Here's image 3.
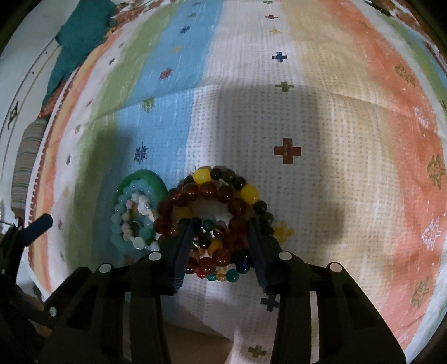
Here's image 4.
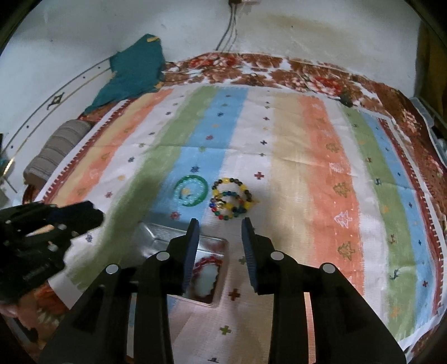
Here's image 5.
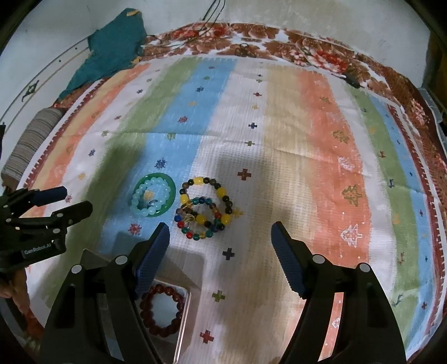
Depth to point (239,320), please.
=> approx. 15.6 cm
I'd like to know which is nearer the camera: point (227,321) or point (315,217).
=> point (227,321)
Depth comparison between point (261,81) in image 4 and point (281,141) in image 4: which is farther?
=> point (261,81) in image 4
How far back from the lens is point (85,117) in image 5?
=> approx. 38.4 cm
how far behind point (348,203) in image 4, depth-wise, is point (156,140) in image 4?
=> approx. 16.7 cm
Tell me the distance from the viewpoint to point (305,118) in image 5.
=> approx. 31.4 cm
